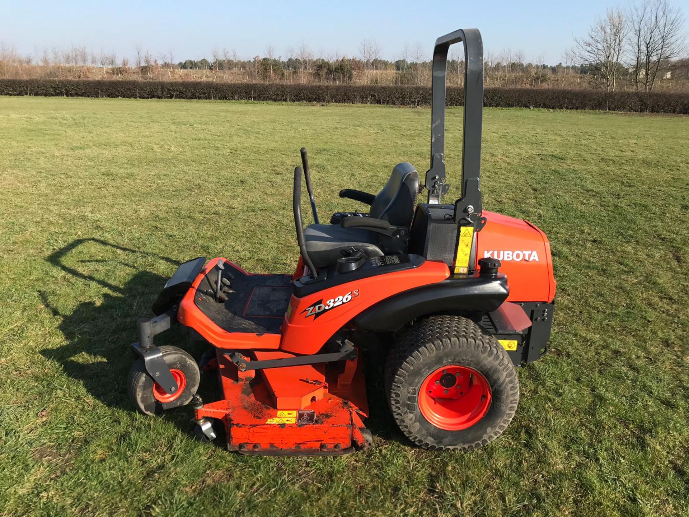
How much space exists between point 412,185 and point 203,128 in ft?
51.2

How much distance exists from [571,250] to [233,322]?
4.72 meters

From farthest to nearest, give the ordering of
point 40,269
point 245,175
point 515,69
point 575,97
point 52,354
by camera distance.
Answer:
point 515,69 > point 575,97 > point 245,175 > point 40,269 > point 52,354

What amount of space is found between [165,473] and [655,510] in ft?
8.55

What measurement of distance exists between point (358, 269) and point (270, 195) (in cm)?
639

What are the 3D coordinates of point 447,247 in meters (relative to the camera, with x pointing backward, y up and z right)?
(-2.86, 0.06, 0.57)

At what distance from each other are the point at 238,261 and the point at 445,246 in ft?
12.0

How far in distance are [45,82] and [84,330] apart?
37047 mm

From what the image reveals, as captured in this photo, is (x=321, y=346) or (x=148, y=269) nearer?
(x=321, y=346)

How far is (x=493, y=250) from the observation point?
3080 millimetres

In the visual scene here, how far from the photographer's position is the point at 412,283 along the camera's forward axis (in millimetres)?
2818

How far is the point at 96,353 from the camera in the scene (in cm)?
404

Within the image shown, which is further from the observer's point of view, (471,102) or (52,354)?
(52,354)

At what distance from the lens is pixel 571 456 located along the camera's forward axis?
3021mm

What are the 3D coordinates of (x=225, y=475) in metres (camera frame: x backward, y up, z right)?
(-2.85, -1.21, -0.66)

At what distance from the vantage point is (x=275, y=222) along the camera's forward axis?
7465mm

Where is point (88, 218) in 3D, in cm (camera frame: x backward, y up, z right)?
(-759, 60, -378)

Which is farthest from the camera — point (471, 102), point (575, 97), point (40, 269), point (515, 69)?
point (515, 69)

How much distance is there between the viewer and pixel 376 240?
3.42 metres

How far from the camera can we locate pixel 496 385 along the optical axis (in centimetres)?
288

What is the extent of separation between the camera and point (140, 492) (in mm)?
2730

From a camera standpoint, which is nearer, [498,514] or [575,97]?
[498,514]

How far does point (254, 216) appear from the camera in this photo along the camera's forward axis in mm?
7742
